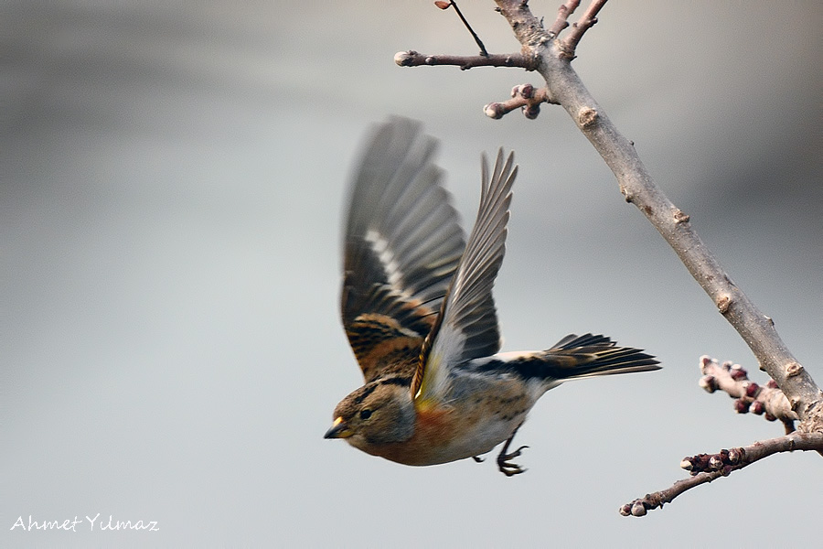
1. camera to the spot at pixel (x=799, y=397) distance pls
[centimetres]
about 45.1 cm
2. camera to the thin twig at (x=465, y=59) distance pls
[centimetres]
about 48.7 cm
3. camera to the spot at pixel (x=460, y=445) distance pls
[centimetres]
about 58.3 cm
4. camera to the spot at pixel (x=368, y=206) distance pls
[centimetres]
about 67.3 cm
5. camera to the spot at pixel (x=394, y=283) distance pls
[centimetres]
about 67.6 cm
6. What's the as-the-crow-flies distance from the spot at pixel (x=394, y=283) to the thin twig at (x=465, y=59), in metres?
about 0.208 m
